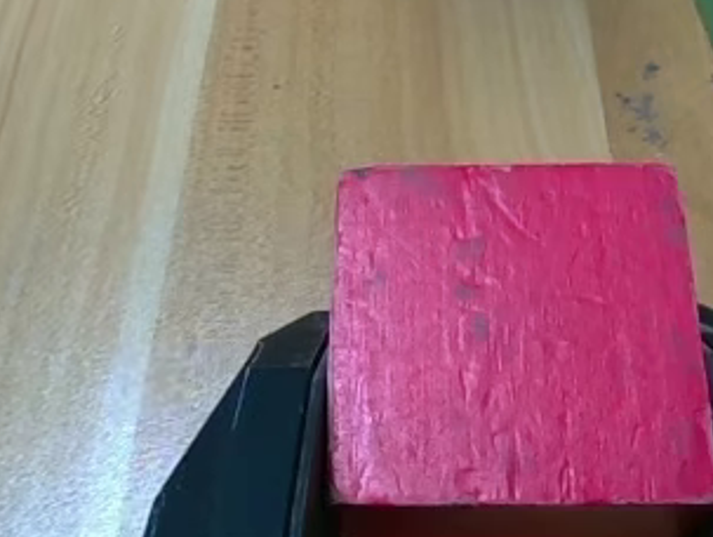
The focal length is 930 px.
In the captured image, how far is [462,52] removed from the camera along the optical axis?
190mm

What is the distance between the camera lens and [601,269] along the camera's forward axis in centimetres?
10.8

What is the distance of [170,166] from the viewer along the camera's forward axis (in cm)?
17.7

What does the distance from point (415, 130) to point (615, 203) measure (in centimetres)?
7.2

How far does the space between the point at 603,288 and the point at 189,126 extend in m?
0.102

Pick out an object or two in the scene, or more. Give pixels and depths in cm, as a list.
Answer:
- cube (514, 356): 10.5 cm

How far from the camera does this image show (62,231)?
169 millimetres

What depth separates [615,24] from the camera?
19.3 cm

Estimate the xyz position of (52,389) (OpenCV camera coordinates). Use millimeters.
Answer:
(-48, 19, 150)

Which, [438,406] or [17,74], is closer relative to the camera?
[438,406]

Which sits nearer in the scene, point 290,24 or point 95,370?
point 95,370

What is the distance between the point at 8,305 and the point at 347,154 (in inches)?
2.58

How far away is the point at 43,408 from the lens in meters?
0.148

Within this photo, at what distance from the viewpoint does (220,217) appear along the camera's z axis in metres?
0.168

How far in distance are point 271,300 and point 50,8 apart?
9.5 centimetres

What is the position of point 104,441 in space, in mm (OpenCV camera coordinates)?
(-39, 27, 144)

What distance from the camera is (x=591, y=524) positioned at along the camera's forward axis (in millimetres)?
103
